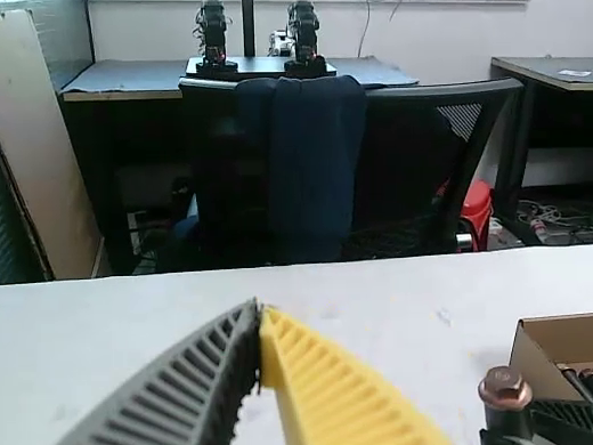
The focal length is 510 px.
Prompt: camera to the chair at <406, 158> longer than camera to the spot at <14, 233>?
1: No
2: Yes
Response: 1: No

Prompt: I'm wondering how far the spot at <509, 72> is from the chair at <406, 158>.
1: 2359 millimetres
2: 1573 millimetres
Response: 2: 1573 millimetres

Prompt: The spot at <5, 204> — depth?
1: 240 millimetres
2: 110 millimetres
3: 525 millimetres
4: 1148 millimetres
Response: 4: 1148 millimetres

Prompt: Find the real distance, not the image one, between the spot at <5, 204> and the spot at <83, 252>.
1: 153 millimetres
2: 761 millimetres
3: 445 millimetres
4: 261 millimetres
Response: 3: 445 millimetres

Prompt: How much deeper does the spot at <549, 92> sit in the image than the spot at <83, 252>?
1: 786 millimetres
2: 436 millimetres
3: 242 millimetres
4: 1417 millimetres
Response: 2: 436 millimetres

